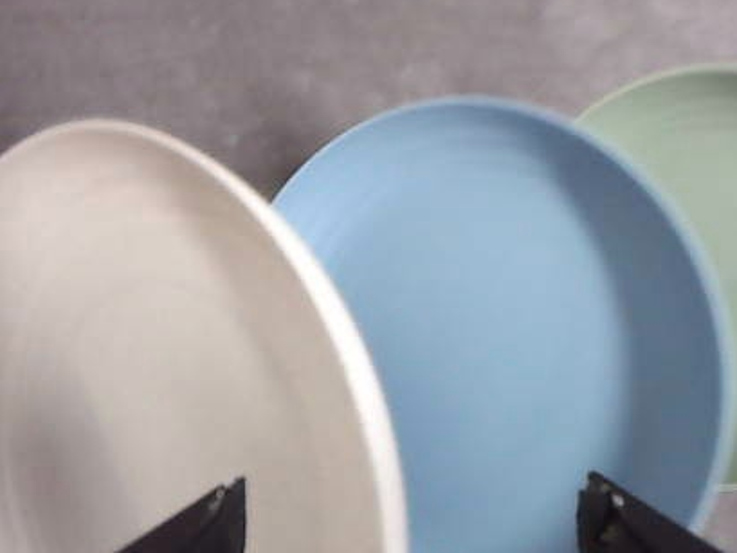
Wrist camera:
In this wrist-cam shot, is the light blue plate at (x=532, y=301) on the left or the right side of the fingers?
right
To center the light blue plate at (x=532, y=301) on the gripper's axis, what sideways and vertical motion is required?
right: 4.3 cm, down: 2.0 cm
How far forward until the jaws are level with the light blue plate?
17.0 cm
